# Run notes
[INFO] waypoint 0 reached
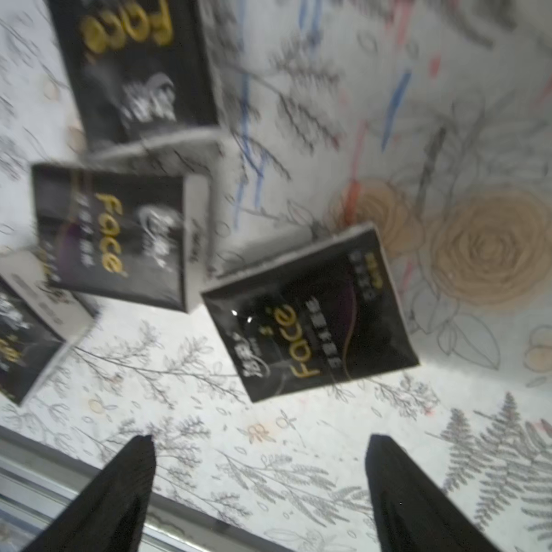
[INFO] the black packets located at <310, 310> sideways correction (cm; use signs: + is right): 1.6
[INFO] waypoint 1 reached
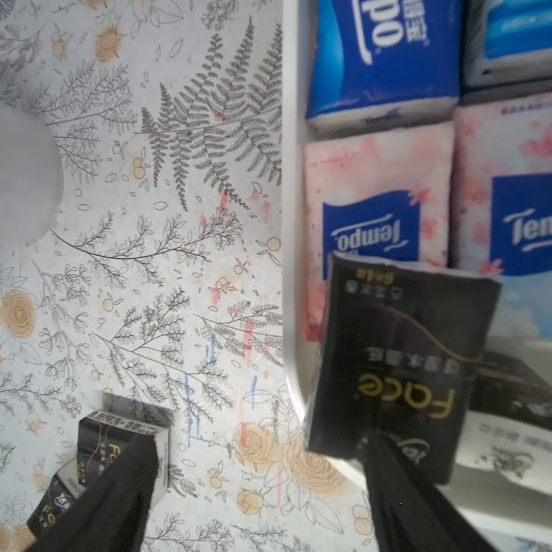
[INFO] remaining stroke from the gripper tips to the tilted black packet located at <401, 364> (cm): 0.6
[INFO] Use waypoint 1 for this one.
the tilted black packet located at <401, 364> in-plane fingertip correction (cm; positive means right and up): (4.0, 2.7)
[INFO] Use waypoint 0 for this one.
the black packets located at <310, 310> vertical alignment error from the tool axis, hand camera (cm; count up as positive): 3.3
